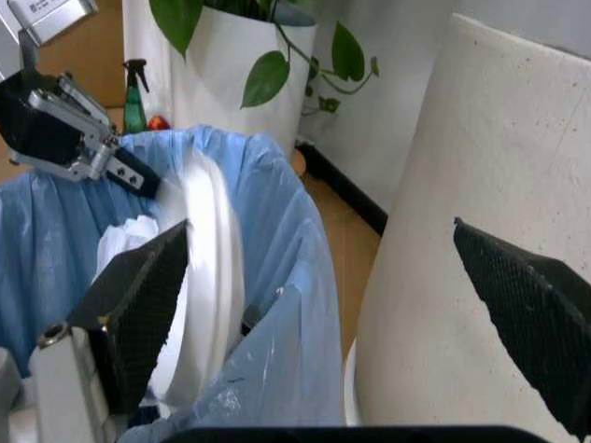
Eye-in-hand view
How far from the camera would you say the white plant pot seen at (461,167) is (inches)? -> Somewhere near 9.5 in.
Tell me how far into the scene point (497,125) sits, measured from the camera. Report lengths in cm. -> It's about 21.2 cm away.
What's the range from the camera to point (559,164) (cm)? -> Looks like 18.0 cm.
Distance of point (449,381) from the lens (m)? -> Roughly 0.258 m.
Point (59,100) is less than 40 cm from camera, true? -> yes
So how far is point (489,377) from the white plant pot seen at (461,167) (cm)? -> That's roughly 12.3 cm.
